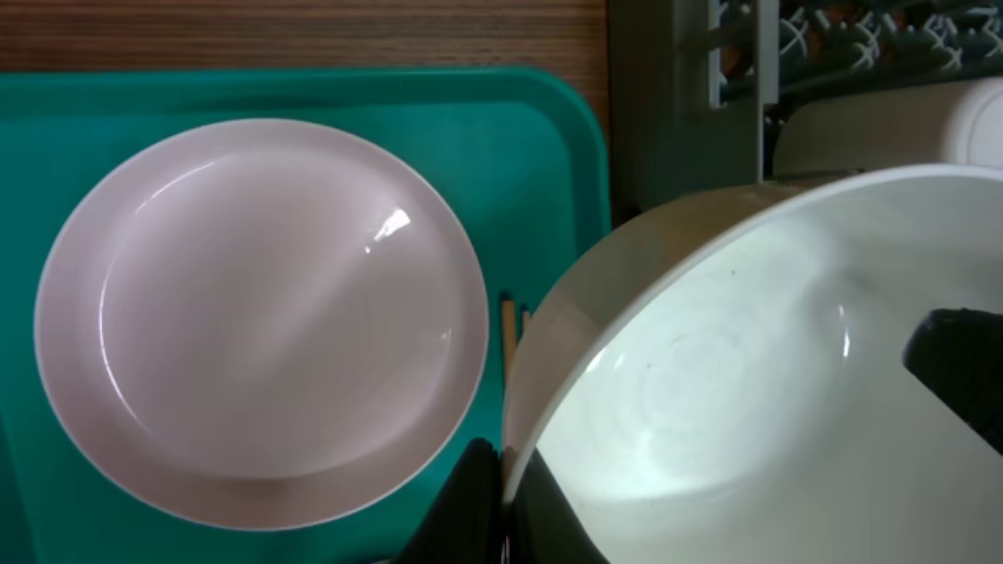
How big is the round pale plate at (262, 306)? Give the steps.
Physical span ≈ 18.3 cm
Edge pixels: (260, 119), (260, 528)
Span in pixels = 528 - 119 = 409 px
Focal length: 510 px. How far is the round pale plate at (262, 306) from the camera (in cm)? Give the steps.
Depth = focal length * physical span / span in pixels = 510 * 18.3 / 409 = 22.8 cm
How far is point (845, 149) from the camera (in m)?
0.232
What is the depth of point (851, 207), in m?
0.095
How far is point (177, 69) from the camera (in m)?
0.221
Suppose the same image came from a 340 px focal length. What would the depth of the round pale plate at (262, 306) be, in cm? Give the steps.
Depth = focal length * physical span / span in pixels = 340 * 18.3 / 409 = 15.2 cm
